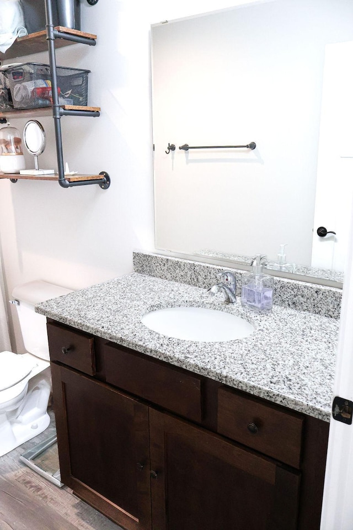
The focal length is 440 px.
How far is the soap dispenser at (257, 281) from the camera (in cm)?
151.5
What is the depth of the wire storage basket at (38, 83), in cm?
185.4
